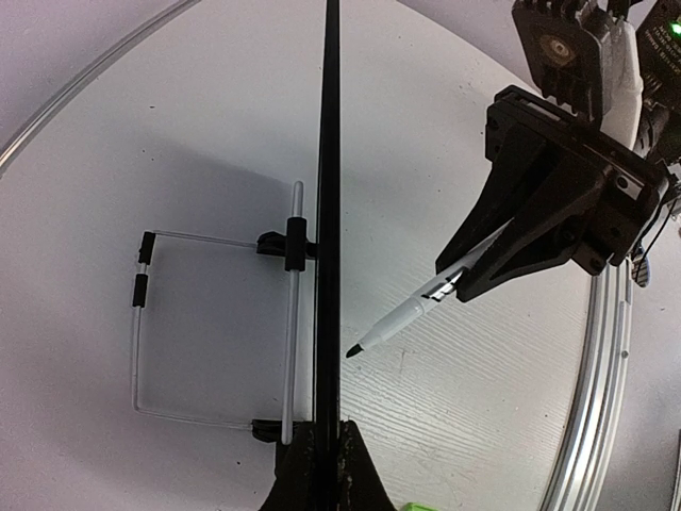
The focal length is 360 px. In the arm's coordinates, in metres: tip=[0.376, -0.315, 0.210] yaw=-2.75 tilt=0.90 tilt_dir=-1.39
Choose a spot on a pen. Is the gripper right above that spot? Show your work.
Pen: at (441, 286)
Going straight down, the gripper lands at: (268, 412)
Error right in the picture ≈ 0.051 m
Error up in the picture ≈ 0.053 m
Picture right, in the arm's axes = (cos(yaw), sin(yaw)) = (cos(-2.75), sin(-2.75)) = (-0.924, -0.382)
Picture up, in the arm's axes = (-sin(yaw), cos(yaw)) = (0.382, -0.924)
Move = error right × picture right + error up × picture up = 0.051 × (-0.924, -0.382) + 0.053 × (0.382, -0.924) = (-0.027, -0.068) m
Target = tip + move = (0.376, -0.315) + (-0.027, -0.068) = (0.349, -0.383) m
Length of the move = √((-0.027)² + (-0.068)²) = 0.073 m
Lined up (within 0.02 m)? 0.073 ≥ 0.02, so no
